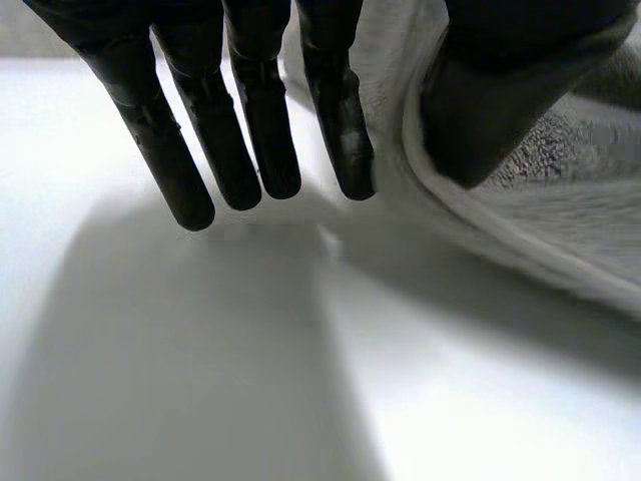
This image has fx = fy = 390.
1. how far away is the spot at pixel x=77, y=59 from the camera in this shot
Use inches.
In camera coordinates, the spot at pixel x=77, y=59 has a depth of 19.7 in.
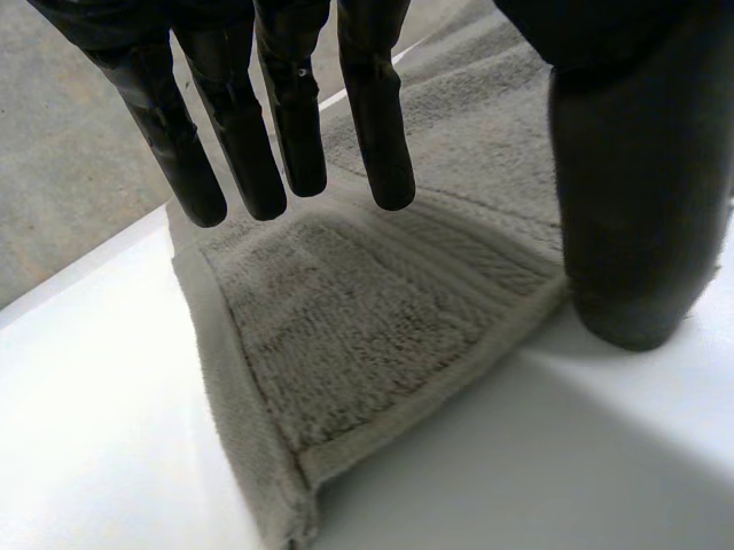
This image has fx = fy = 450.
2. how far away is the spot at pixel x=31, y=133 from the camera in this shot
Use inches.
In camera coordinates, the spot at pixel x=31, y=133 has a depth of 19.1 in.
